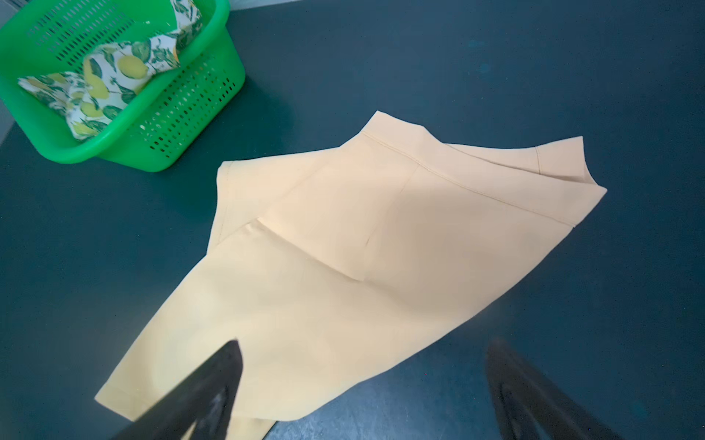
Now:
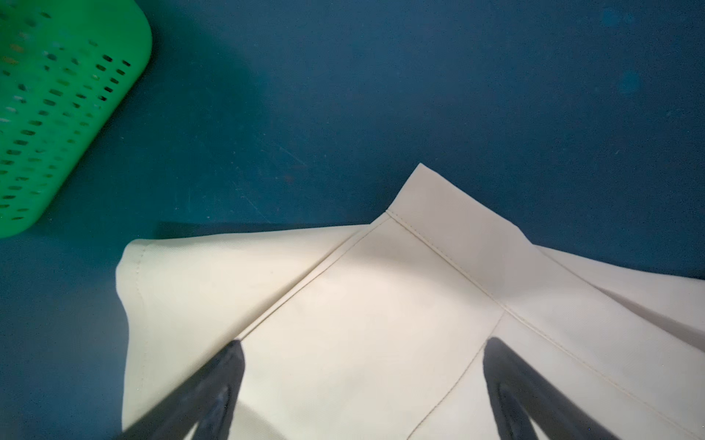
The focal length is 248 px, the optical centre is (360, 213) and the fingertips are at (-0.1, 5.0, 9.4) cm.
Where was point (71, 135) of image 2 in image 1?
[203, 115]
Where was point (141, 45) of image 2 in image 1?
[241, 77]
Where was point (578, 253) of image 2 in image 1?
[459, 143]
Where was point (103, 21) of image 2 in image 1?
[231, 62]
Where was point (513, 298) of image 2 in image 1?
[423, 158]
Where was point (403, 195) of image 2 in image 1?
[369, 124]
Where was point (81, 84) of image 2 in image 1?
[215, 90]
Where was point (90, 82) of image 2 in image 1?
[218, 90]
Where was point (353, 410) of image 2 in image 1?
[339, 230]
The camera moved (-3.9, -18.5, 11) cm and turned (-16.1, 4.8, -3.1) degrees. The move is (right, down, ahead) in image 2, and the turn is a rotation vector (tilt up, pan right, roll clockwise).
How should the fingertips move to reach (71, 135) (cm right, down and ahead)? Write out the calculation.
Same point in image 1: (203, 115)
Lens distortion: small, but non-square pixels can throw off triangulation
Depth by eye ≈ 17.4 cm
Right of the camera ≈ -20.5 cm
Down from the camera ≈ -5.1 cm
Offset = (right, down, depth) - fingertips = (-20.5, -5.1, 17.4) - (-0.1, 5.0, 9.4) = (-20.4, -10.1, 8.0) cm
If I closed now, would that point be between the fingertips? no
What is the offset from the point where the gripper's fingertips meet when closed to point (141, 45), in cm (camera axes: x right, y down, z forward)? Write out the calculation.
Same point in image 1: (241, 77)
Lens distortion: small, but non-square pixels can throw off triangulation
Depth by eye ≈ 18.1 cm
Right of the camera ≈ -16.1 cm
Down from the camera ≈ -11.5 cm
Offset = (right, down, depth) - fingertips = (-16.1, -11.5, 18.1) - (-0.1, 5.0, 9.4) = (-16.0, -16.5, 8.7) cm
If I closed now, would that point be between the fingertips? no
